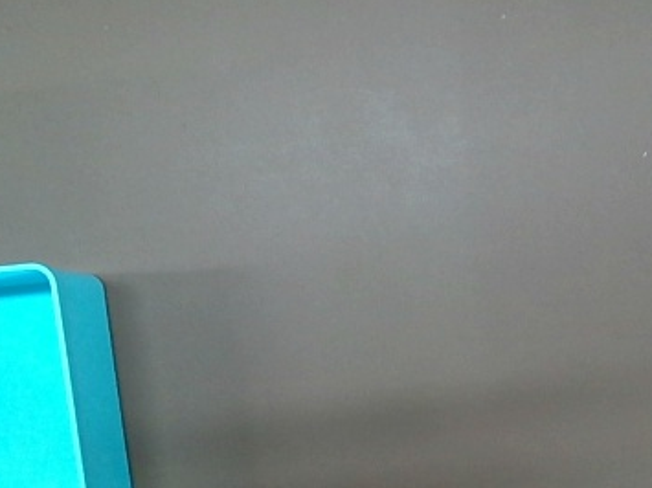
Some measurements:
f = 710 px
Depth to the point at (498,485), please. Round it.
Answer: 54 cm
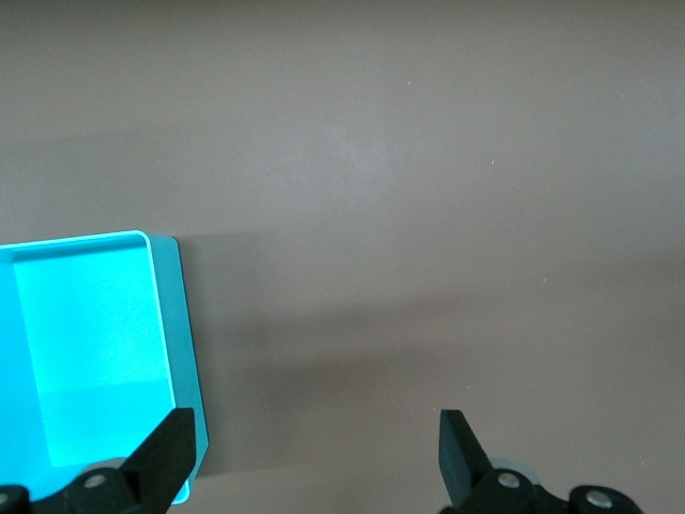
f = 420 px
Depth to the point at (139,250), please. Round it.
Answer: 54 cm
